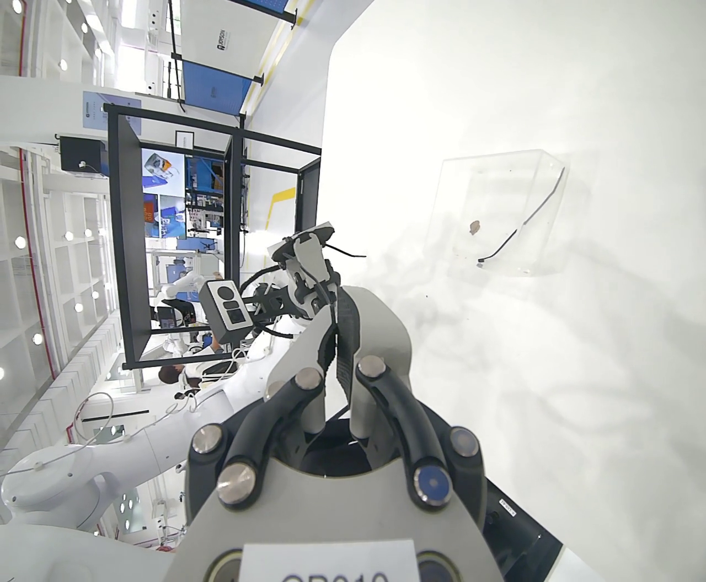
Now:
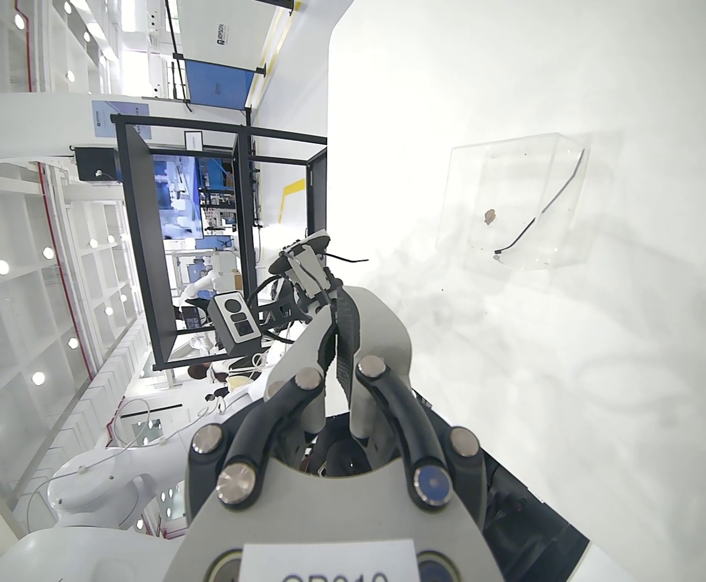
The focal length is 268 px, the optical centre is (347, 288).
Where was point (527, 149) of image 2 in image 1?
[511, 166]
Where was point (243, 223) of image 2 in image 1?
[230, 225]
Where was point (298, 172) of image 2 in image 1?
[288, 180]
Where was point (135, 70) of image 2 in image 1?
[131, 66]
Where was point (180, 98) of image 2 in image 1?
[174, 98]
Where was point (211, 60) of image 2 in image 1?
[209, 64]
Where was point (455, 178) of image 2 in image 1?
[444, 190]
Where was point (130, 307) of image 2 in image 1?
[101, 305]
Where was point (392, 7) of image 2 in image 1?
[394, 28]
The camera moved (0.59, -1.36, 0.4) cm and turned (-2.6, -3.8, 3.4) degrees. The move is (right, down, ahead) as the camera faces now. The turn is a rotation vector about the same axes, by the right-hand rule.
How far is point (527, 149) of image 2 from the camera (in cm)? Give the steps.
Same point in image 1: (511, 166)
Lens distortion: too large to triangulate
Depth by eye ≈ 21.5 cm
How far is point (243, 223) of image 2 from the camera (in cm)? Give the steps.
Same point in image 1: (230, 225)
Lens distortion: small
Corrected for the turn = (230, 225) rotated by (2.6, 3.8, -3.4) degrees = (246, 220)
Shift in x = 246 - 243 = 3 px, too small to triangulate
Depth by eye ≈ 96.5 cm
